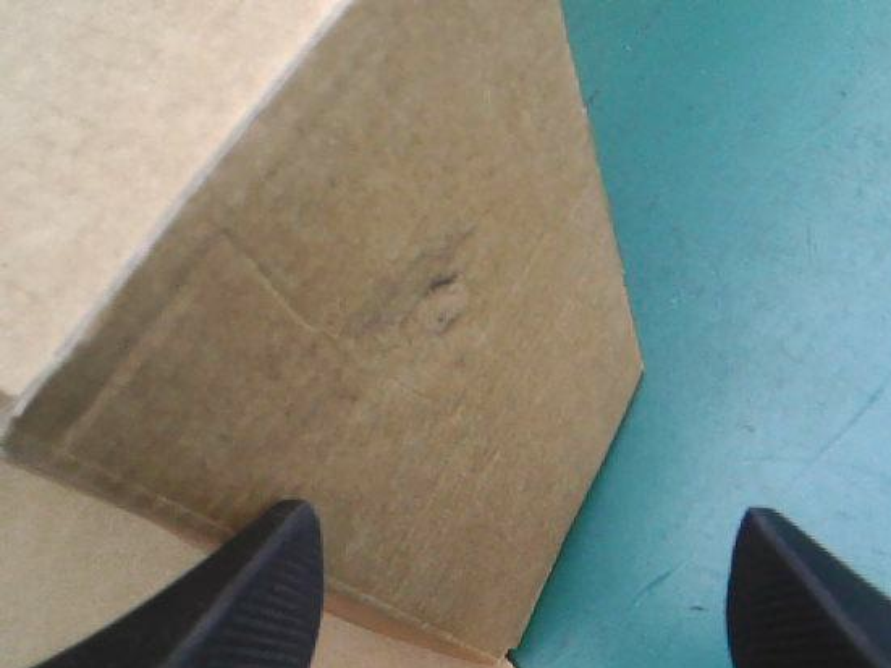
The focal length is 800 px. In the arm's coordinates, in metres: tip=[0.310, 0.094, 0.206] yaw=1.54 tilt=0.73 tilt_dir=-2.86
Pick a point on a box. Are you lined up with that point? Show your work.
Box: at (311, 266)
Spot straight below the gripper: (628, 593)
Error right in the image ≈ -0.021 m
Error up in the image ≈ 0.034 m
Image right, in the arm's axes = (cos(yaw), sin(yaw)) = (cos(1.54), sin(1.54)) = (0.031, 1.000)
Image up, in the arm's axes = (-sin(yaw), cos(yaw)) = (-1.000, 0.031)
Move = error right * image right + error up * image up = -0.021 * (0.031, 1.000) + 0.034 * (-1.000, 0.031) = (-0.035, -0.020) m
Target = tip + move = (0.310, 0.094) + (-0.035, -0.020) = (0.275, 0.074) m
Distance to move = sqrt((-0.035)^2 + (-0.020)^2) = 0.040 m
Lined up (within 0.02 m)? 0.040 >= 0.02, so no
